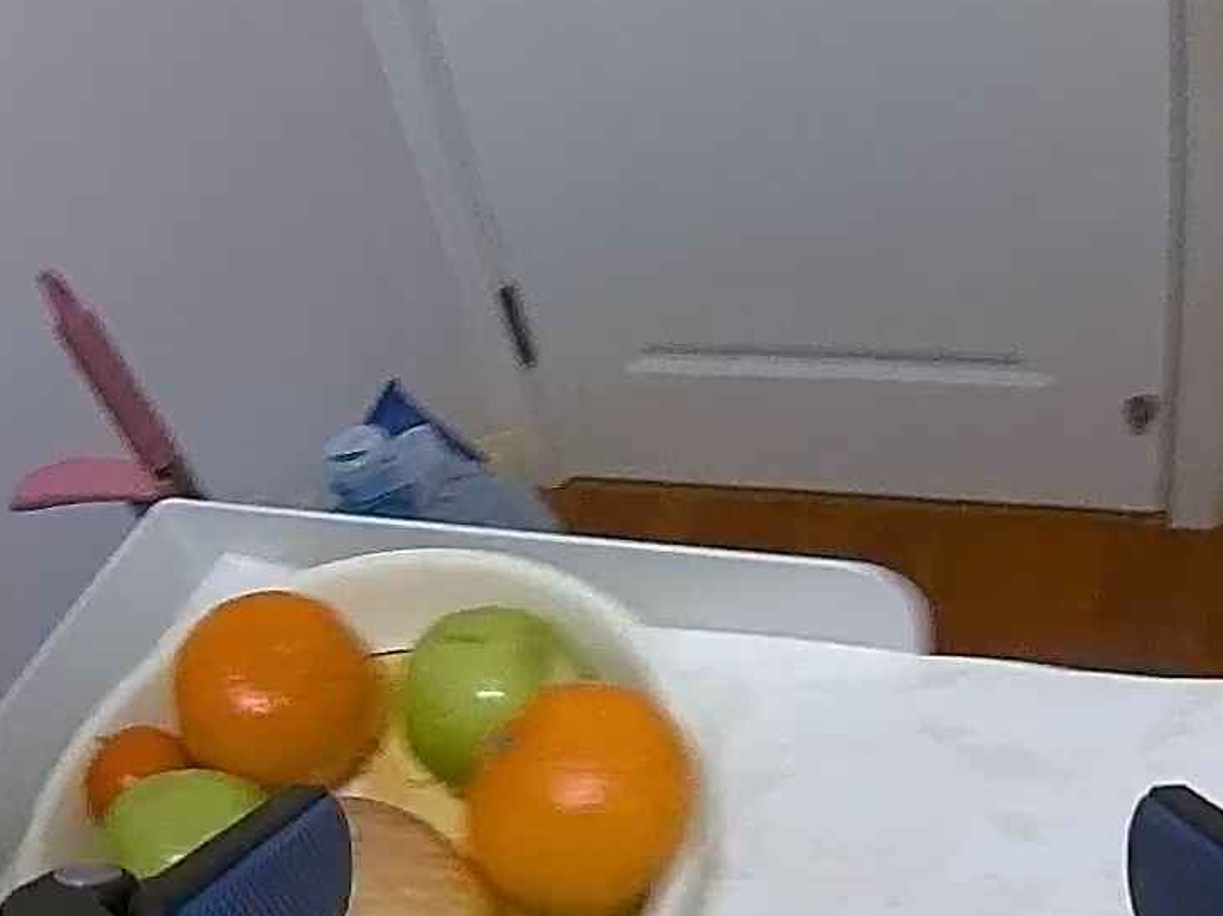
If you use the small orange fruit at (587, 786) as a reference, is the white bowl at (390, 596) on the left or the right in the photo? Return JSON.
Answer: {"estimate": "left"}
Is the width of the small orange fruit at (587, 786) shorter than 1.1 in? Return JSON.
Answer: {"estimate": false}
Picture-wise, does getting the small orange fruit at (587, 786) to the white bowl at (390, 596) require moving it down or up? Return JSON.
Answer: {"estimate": "up"}
